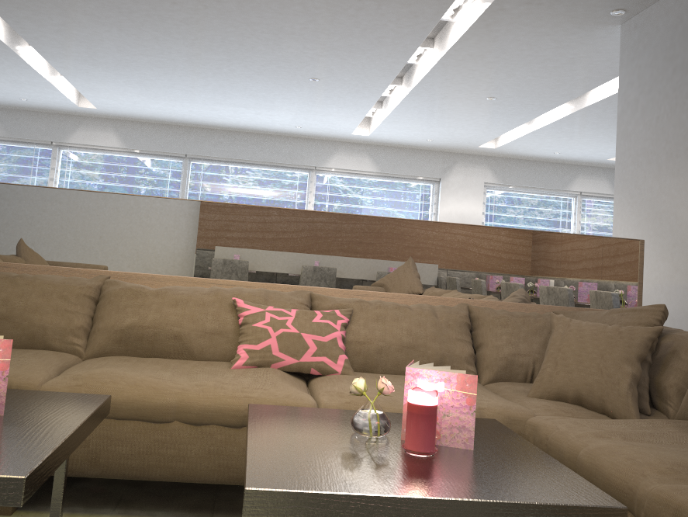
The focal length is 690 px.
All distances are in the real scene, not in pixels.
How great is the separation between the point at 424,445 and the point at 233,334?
1.22m

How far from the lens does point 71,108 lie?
8.54m

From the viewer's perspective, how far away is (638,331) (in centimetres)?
232

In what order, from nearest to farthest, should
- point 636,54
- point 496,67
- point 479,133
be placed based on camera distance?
point 636,54 → point 496,67 → point 479,133

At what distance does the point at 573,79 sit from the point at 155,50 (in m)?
3.58

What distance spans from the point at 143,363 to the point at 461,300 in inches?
53.5

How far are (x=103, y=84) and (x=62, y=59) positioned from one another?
34.3 inches

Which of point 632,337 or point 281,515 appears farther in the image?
point 632,337

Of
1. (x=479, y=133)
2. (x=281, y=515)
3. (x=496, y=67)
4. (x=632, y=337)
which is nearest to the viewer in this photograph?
(x=281, y=515)

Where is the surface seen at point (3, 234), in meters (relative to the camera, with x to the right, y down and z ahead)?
(-1.38, -0.10, 2.75)

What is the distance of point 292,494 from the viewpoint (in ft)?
3.80

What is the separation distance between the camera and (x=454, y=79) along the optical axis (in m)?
5.99

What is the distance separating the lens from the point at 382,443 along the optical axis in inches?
59.7

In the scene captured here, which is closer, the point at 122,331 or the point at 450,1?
the point at 122,331

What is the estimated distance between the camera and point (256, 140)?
929 centimetres

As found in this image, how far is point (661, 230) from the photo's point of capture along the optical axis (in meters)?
3.89

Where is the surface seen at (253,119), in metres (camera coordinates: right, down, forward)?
(-1.13, -1.72, 8.41)

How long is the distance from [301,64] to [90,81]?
258cm

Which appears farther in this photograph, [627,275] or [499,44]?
[499,44]

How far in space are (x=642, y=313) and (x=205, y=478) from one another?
1.56 meters

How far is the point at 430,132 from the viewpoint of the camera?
27.5 feet

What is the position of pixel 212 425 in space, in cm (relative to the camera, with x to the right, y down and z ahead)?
(-38, 48, 203)

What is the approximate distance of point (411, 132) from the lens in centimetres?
846
